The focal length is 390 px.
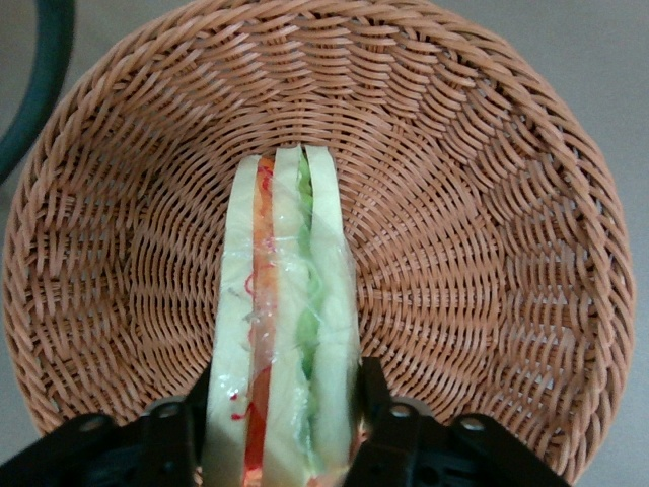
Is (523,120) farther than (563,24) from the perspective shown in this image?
No

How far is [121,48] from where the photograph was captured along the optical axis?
0.578 feet

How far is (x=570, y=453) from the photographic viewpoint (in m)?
0.171

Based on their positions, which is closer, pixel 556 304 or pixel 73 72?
pixel 556 304

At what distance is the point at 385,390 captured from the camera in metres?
0.129

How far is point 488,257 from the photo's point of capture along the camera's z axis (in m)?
0.209

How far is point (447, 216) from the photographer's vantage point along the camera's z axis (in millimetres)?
210

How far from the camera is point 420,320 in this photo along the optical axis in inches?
8.52

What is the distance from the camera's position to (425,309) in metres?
0.216

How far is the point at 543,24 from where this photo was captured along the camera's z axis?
21.1 centimetres

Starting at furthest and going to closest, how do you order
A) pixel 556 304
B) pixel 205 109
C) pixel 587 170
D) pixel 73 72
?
pixel 73 72 → pixel 205 109 → pixel 556 304 → pixel 587 170

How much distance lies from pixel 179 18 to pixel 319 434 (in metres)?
0.179

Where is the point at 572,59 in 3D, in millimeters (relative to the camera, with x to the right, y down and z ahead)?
(133, -102, 211)

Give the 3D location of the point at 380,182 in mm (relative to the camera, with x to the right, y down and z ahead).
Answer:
(29, -36, 213)

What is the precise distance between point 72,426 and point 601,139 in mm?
266

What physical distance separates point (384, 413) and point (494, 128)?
0.137m

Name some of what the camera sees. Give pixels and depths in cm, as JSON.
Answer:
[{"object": "sandwich", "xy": [282, 325], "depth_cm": 13.4}, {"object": "basket", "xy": [487, 203], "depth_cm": 20.6}]

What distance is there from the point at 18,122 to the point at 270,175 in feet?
0.608
